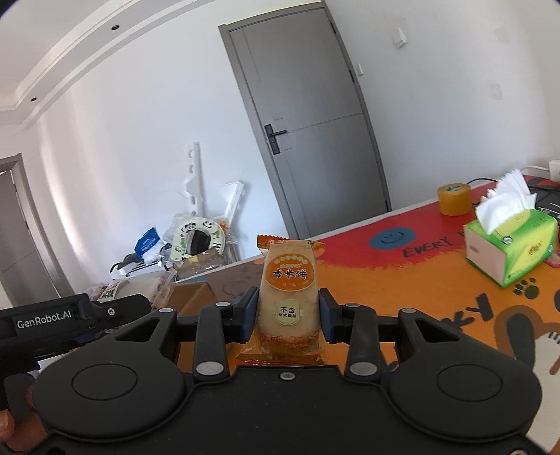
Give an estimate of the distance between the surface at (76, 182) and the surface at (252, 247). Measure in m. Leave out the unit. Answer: 1.78
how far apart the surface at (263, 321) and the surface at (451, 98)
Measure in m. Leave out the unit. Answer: 1.08
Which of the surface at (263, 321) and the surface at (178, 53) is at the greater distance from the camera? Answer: surface at (178, 53)
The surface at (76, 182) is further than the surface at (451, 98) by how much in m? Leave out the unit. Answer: 1.02
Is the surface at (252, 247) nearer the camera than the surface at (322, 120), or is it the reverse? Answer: surface at (322, 120)
